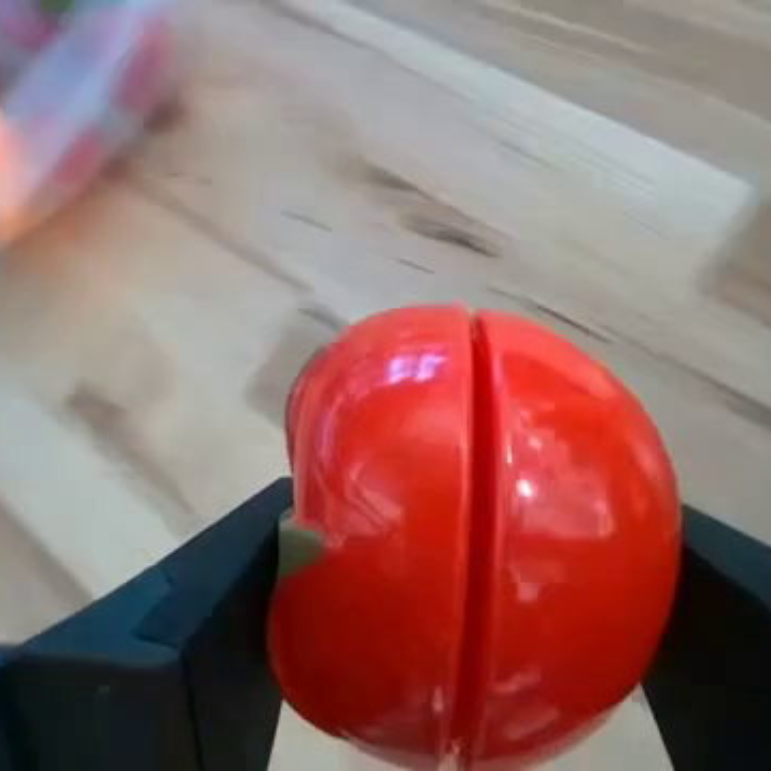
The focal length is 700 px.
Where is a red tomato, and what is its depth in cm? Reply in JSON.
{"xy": [465, 628], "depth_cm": 7.2}
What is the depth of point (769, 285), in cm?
18.4
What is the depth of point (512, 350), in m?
0.082
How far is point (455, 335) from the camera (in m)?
0.084
